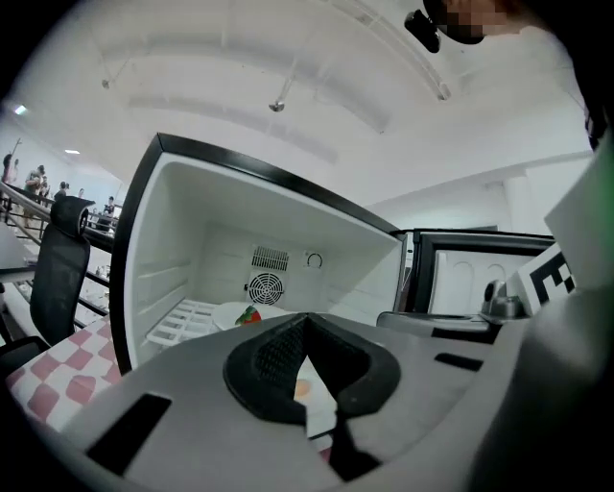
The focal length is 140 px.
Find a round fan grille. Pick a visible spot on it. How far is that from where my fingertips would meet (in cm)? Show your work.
Where the fingertips would meet: pixel (316, 311), depth ≈ 11.0 cm
Round fan grille: pixel (265, 289), depth ≈ 31.6 cm
Ahead = object depth − fingertip depth = 31.6 − 11.0 = 20.6 cm
Right of the fingertips ≈ -10.3 cm
Down from the fingertips ≈ 4.9 cm
Total distance = √(ahead² + right² + down²) = √(20.6² + (-10.3)² + 4.9²) = 23.5 cm
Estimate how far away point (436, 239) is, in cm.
19.1
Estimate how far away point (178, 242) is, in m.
0.17
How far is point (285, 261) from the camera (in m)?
0.36
